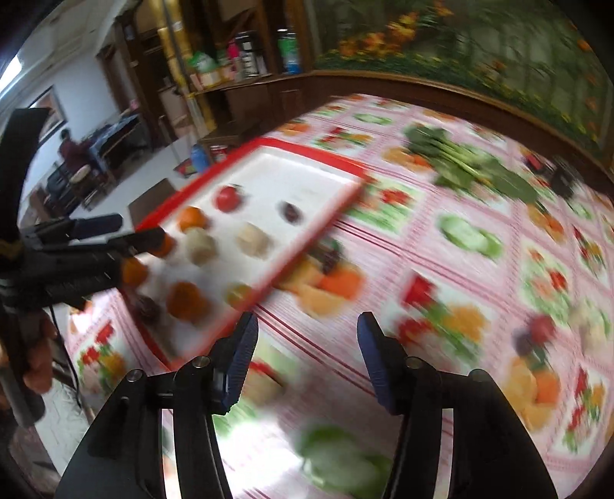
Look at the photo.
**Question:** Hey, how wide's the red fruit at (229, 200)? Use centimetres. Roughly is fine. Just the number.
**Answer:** 3

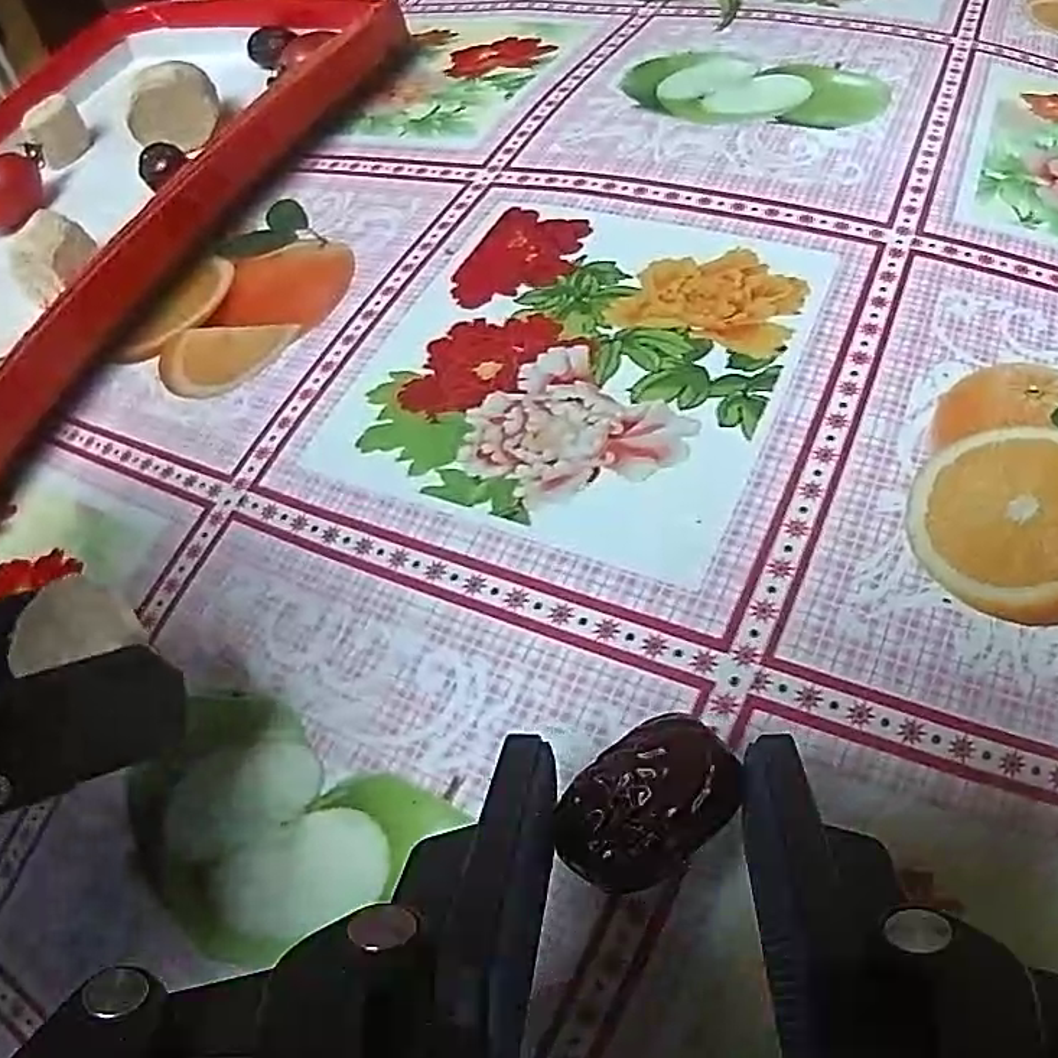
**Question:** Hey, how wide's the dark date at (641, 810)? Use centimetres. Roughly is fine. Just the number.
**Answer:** 2

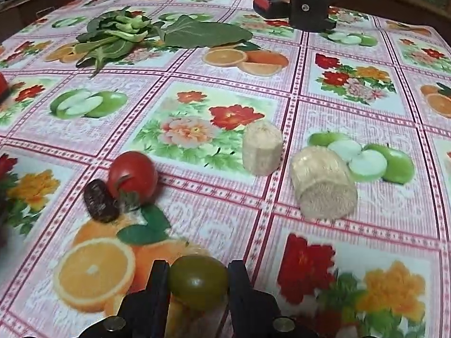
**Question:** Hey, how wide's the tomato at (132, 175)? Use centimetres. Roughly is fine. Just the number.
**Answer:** 3

